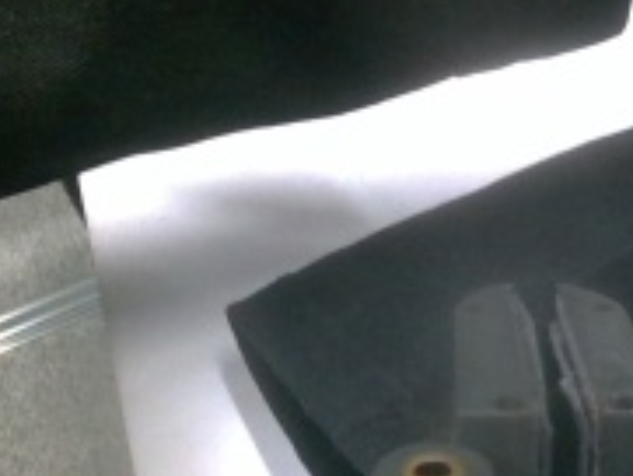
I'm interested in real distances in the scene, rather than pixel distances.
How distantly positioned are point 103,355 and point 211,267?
3.486 ft

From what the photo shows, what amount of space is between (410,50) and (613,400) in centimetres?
11.5

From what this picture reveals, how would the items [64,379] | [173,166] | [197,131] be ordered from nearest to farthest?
[197,131]
[173,166]
[64,379]

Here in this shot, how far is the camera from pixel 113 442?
1134mm

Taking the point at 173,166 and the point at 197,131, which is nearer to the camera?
the point at 197,131

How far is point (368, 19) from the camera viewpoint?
16.7 centimetres

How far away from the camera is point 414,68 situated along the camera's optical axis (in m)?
0.177

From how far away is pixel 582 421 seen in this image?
0.252 feet

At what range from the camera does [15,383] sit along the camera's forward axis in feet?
4.175

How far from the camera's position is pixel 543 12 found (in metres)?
0.169

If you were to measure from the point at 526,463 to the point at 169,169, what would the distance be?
0.266 metres

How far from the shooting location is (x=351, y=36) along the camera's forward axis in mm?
170

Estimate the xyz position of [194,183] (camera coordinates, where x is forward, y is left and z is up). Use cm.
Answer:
(31.4, 4.6, 2.0)

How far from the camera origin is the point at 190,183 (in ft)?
1.031

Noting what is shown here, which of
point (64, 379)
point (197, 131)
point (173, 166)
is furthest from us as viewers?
point (64, 379)

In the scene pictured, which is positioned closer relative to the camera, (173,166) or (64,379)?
(173,166)

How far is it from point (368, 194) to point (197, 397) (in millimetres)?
101

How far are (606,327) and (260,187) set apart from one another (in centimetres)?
22.2

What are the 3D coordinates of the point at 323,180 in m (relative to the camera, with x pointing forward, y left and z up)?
(0.299, -0.004, 0.022)

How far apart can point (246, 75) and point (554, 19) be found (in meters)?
0.070

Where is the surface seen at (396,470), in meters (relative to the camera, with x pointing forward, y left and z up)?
(0.070, -0.008, -0.022)

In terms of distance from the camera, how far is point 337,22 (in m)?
0.167

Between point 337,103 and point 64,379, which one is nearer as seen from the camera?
point 337,103
